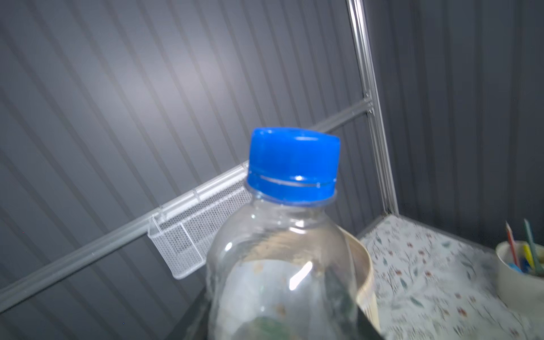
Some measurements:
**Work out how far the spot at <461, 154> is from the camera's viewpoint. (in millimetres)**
Around 546 millimetres

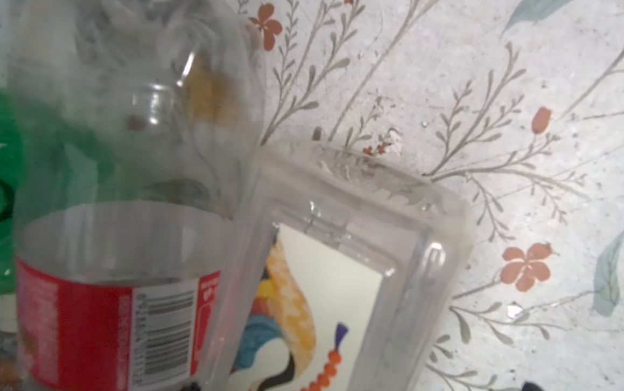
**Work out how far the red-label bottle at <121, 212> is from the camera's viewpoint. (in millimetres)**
Around 94 millimetres

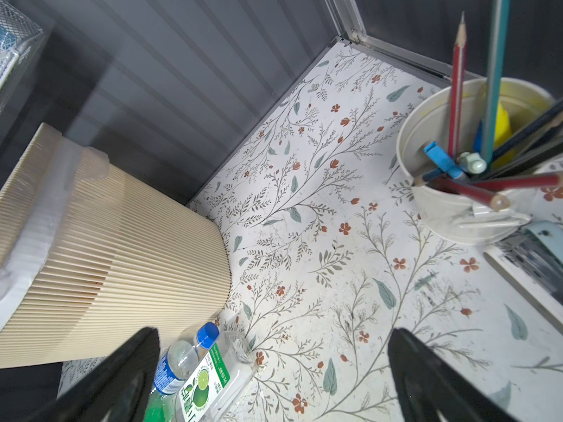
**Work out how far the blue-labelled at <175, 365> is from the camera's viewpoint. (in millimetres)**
Around 354 millimetres

